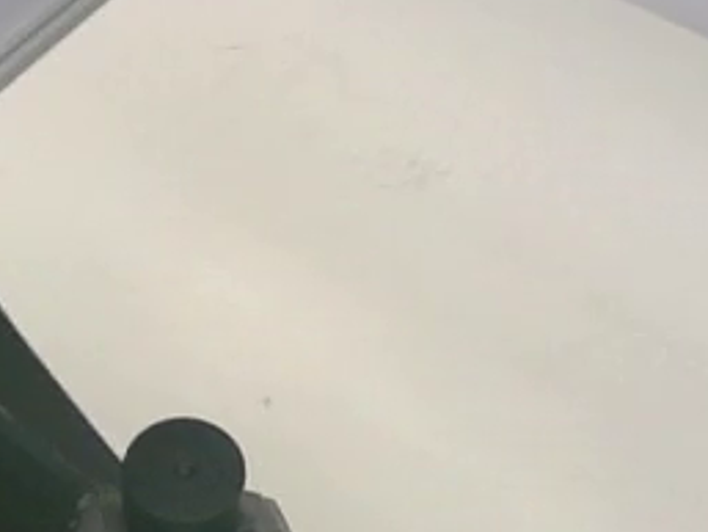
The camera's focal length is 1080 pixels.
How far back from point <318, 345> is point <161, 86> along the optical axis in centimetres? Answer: 12
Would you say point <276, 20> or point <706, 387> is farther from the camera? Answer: point <276, 20>
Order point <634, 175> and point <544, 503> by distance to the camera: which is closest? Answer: point <544, 503>
